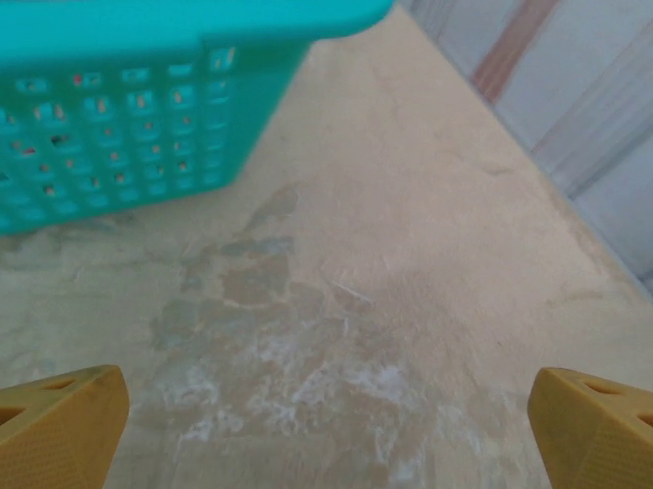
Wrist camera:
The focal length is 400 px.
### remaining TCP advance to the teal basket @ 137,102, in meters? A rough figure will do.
0.05 meters forward.

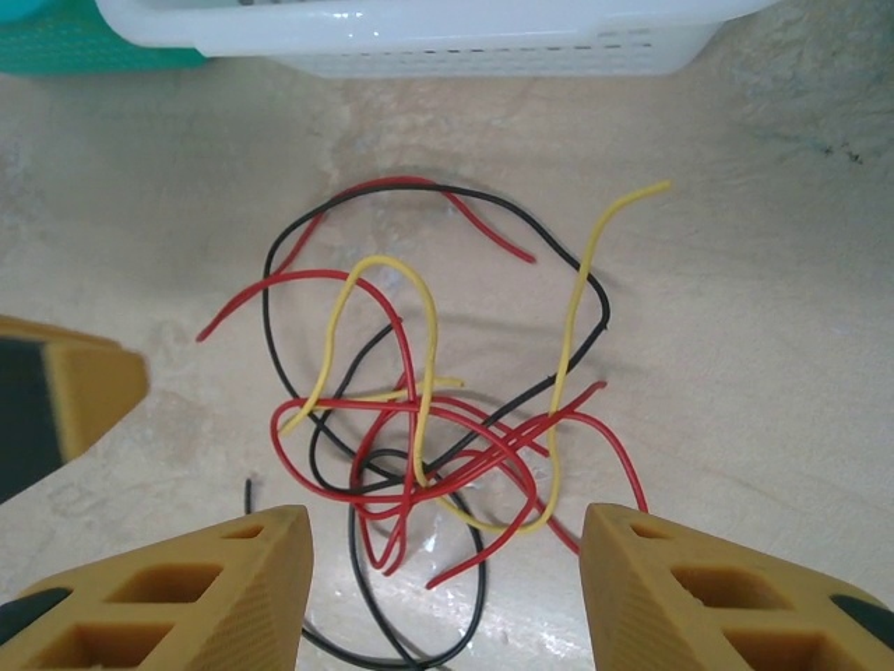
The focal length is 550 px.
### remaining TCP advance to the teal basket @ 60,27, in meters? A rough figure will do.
0.22 meters forward.

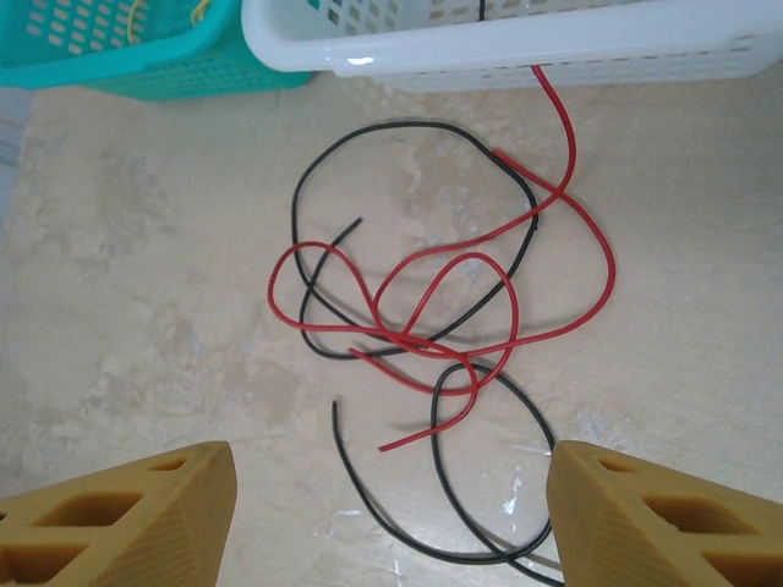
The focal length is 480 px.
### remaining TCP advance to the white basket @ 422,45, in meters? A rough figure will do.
0.14 meters forward.

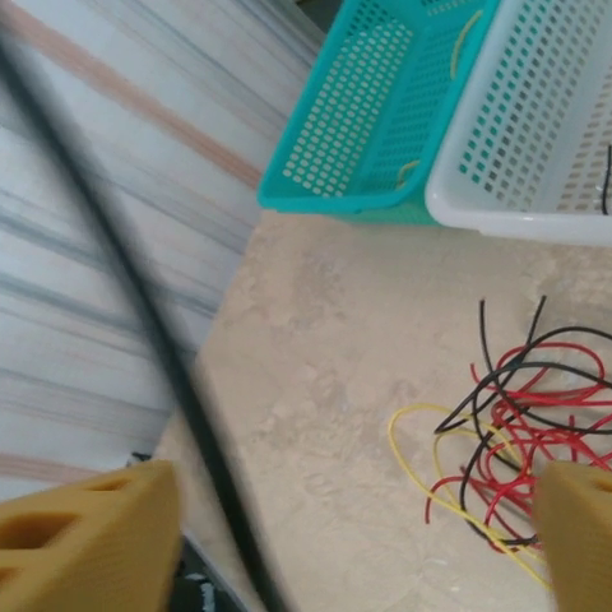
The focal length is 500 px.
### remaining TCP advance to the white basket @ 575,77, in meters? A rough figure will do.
0.40 meters forward.

